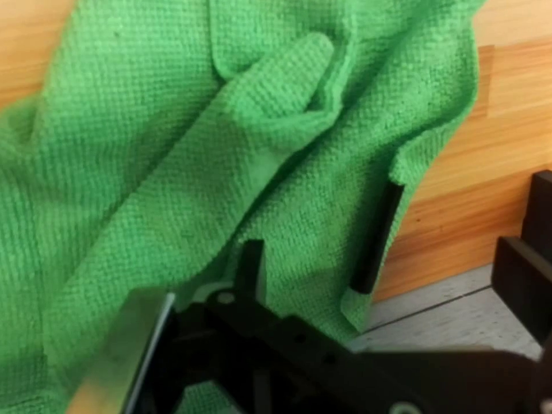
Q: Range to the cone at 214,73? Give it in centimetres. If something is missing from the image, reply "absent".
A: absent
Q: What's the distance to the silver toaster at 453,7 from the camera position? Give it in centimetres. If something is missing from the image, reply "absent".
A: absent
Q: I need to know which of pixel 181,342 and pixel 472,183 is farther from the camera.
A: Pixel 472,183
